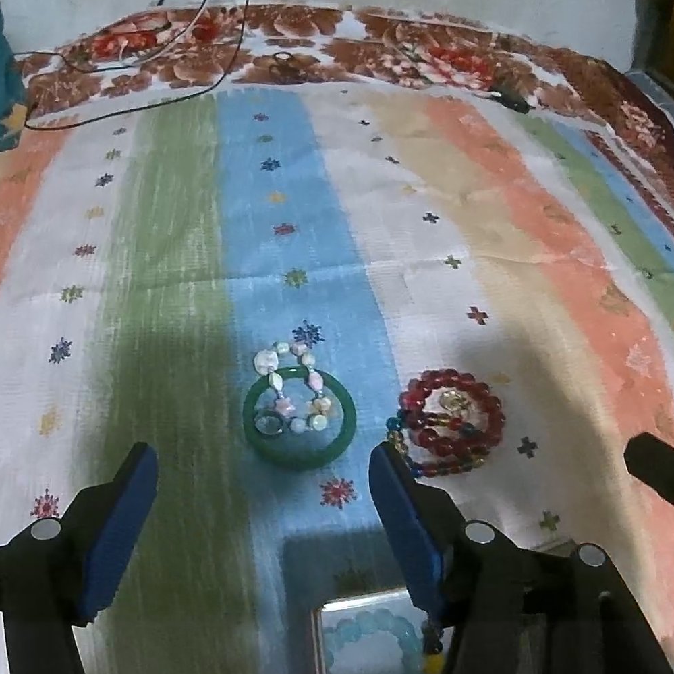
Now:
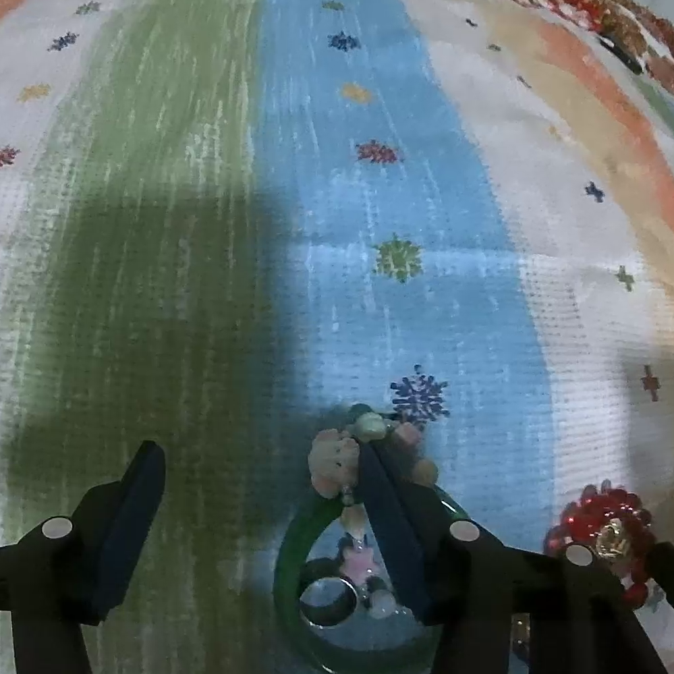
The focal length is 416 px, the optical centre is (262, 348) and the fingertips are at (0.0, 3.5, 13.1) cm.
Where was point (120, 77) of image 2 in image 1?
[144, 203]
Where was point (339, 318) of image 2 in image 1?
[265, 306]
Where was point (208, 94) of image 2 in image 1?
[194, 210]
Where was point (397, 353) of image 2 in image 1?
[294, 316]
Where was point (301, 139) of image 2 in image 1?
[245, 229]
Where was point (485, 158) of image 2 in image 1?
[350, 218]
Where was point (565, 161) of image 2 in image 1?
[409, 206]
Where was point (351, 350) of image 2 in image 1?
[272, 318]
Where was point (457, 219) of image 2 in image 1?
[327, 254]
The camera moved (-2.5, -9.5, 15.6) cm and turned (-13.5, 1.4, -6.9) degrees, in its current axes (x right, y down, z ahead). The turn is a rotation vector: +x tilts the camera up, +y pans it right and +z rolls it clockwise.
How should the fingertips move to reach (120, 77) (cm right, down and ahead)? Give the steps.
Same point in image 1: (144, 203)
Lens distortion: too large to triangulate
Estimated depth ~ 18.6 cm
Right of the camera ~ -7.9 cm
Down from the camera ~ -15.2 cm
From the fingertips = (right, down, depth) - fingertips = (-7.9, -15.2, 18.6) - (0.0, 3.5, 13.1) = (-7.9, -18.7, 5.5) cm
Would closing now pinch that exact spot? no
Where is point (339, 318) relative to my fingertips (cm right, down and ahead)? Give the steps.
Same point in image 1: (265, 306)
Lens distortion: small
Without the rotation = (265, 306) rotated by (13.5, -1.4, 6.9) degrees = (266, 203)
Parallax in y = 203 - 318 = -115 px
Pixels from centre = 203 - 348 = -145 px
Depth = (focal length * move down - pixels from centre * move ahead) / parallax = (416 * (-9.5) - (-145) * 15.6) / (-115) = (-3952 - (-2262)) / (-115) = -1690 / (-115) = 14.7 cm
Right of the camera = (x - centre x) * depth / focal length = (339 - 262) * 14.7 / 416 = 2.7 cm
Down from the camera = (y - centre y) * depth / focal length = (318 - 348) * 14.7 / 416 = -1.1 cm
From the fingertips = (right, down, depth) - fingertips = (2.7, -1.1, 14.7) - (0.0, 3.5, 13.1) = (2.7, -4.6, 1.6) cm
Would closing now pinch that exact spot? no
